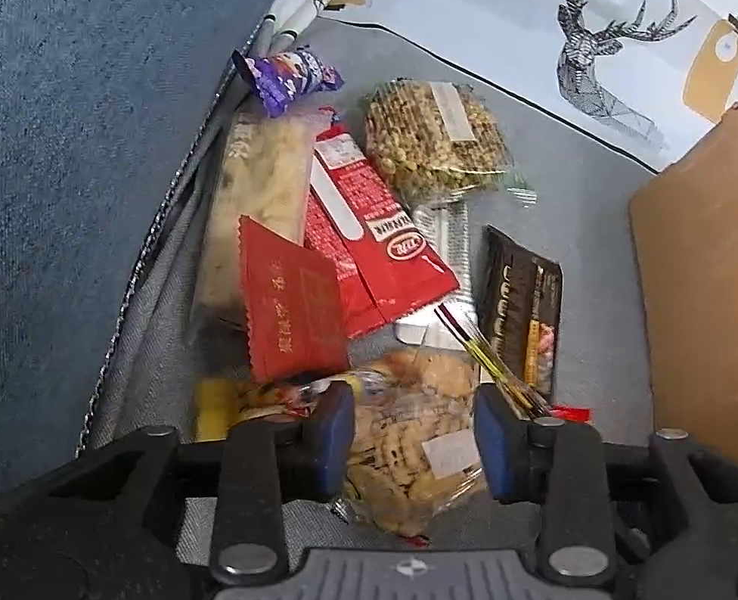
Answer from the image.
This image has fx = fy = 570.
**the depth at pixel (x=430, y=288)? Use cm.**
28.2 cm.

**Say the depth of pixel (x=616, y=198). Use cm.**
40.0 cm.

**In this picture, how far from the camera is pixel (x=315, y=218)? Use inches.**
11.1 in.

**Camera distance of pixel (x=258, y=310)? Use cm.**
19.0 cm.

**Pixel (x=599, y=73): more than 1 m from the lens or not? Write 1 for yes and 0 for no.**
0

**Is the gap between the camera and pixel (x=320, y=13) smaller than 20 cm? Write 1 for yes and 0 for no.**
0

